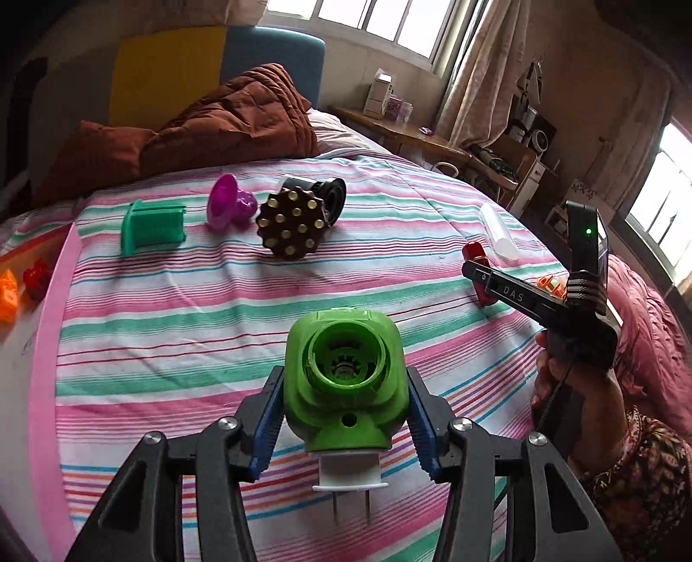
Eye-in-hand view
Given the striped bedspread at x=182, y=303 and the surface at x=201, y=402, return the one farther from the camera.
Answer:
the striped bedspread at x=182, y=303
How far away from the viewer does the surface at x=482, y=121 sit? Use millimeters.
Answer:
1219 mm
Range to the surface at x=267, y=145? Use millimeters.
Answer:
366 mm
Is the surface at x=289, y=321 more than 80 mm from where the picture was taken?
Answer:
yes
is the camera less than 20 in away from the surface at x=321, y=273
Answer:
yes
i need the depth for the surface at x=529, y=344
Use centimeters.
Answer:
23.4 cm
